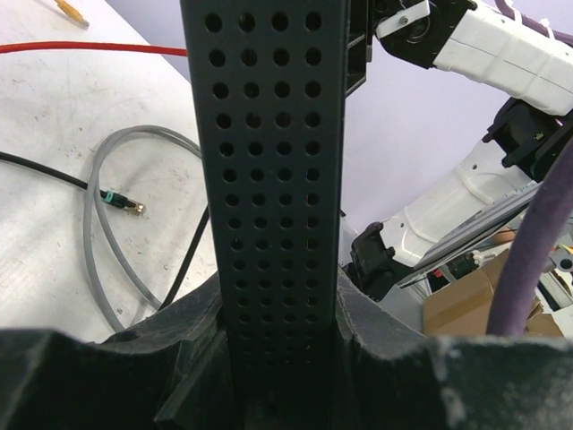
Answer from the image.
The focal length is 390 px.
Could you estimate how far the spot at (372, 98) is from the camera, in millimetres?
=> approximately 753 millimetres
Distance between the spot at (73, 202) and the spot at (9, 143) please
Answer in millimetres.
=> approximately 76 millimetres
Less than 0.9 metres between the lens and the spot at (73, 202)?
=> yep
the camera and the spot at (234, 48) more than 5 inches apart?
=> nope
